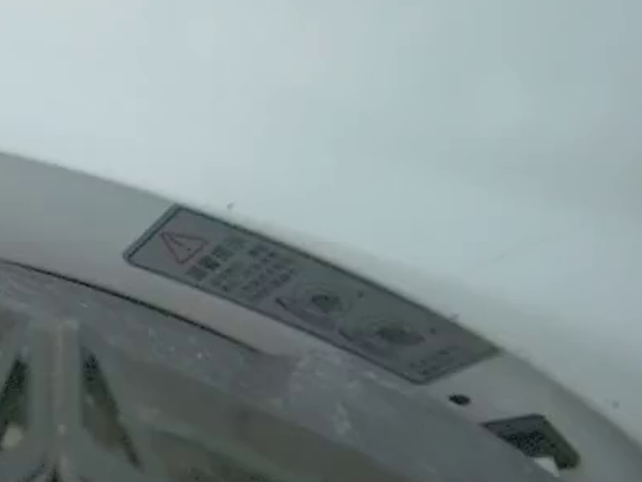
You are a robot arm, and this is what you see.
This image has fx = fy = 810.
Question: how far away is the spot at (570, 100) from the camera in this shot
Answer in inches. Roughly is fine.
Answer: Looking through the camera, the spot at (570, 100) is about 5 inches away.

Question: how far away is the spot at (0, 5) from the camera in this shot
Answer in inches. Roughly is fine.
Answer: Looking through the camera, the spot at (0, 5) is about 5 inches away.

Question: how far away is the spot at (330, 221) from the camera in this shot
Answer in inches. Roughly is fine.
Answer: Looking through the camera, the spot at (330, 221) is about 6 inches away.

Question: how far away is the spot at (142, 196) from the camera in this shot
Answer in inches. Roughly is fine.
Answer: Looking through the camera, the spot at (142, 196) is about 6 inches away.

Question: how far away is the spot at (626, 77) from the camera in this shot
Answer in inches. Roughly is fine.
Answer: Looking through the camera, the spot at (626, 77) is about 5 inches away.

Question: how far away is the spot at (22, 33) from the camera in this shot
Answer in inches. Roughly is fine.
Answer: Looking through the camera, the spot at (22, 33) is about 5 inches away.

